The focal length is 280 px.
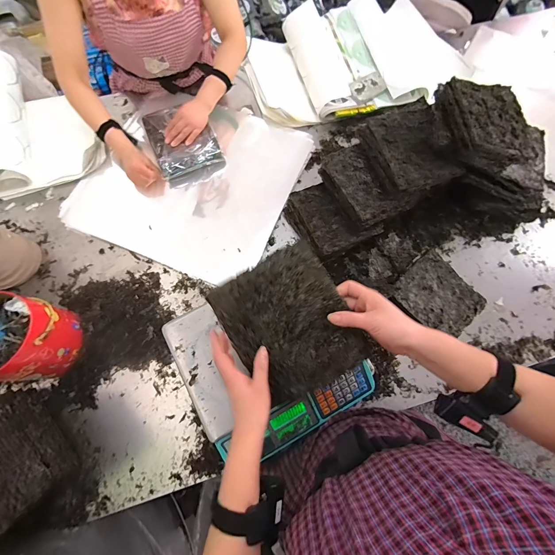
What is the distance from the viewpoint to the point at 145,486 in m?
0.605

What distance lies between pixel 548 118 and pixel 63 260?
1661 millimetres

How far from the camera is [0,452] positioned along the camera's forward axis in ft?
1.542

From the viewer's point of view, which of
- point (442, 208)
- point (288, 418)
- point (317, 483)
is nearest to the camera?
point (317, 483)

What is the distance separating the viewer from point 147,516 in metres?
0.695

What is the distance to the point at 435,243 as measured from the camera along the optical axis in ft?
2.646

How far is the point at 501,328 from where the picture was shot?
734 mm

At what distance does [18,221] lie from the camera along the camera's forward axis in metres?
0.802

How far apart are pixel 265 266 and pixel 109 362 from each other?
0.518 metres

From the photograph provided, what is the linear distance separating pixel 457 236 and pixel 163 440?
93.6 centimetres

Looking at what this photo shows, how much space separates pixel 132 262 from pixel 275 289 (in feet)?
1.766

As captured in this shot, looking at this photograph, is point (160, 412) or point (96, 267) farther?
point (96, 267)

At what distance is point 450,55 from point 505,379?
3.796ft

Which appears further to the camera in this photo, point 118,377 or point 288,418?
point 118,377

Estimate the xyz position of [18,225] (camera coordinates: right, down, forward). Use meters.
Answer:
(-0.733, -0.148, 0.796)

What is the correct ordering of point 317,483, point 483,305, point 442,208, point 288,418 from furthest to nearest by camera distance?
point 442,208 → point 483,305 → point 288,418 → point 317,483

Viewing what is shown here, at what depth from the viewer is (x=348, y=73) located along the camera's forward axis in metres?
0.957

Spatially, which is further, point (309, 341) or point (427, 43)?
point (427, 43)

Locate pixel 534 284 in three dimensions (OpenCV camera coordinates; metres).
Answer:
(0.713, 0.020, 0.780)

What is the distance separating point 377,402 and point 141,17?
1.126 meters

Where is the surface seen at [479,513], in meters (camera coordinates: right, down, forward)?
(0.163, 0.190, 0.227)

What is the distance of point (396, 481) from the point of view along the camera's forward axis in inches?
11.90

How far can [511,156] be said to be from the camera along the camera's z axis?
62.2 centimetres
